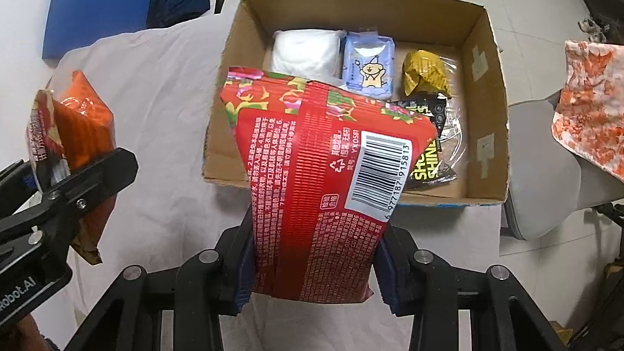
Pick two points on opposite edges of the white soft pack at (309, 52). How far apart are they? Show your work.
True span ~ 9.5 cm
Edge pixels: (273, 48), (341, 57)
Apparent span = sqrt((341 - 273)**2 + (57 - 48)**2) = 69 px
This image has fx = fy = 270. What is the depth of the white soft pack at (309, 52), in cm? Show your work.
Depth = focal length * true span / apparent span = 270 * 9.5 / 69 = 37.2 cm
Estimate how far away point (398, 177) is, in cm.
8.3
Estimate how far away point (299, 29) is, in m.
0.39
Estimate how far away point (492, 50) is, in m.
0.27
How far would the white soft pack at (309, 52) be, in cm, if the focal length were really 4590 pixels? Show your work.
Depth = focal length * true span / apparent span = 4590 * 9.5 / 69 = 632.0 cm
